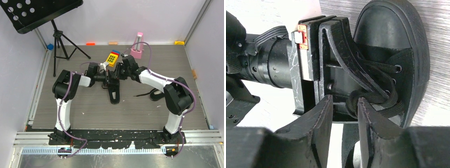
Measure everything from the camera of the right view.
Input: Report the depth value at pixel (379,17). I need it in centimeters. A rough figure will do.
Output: 17 centimeters
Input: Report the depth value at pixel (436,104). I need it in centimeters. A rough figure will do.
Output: 19 centimeters
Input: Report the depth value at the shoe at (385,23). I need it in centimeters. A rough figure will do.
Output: 16 centimeters
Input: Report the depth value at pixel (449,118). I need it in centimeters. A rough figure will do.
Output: 19 centimeters
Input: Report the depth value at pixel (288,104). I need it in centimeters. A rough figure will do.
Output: 37 centimeters
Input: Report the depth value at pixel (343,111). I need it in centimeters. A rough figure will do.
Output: 18 centimeters
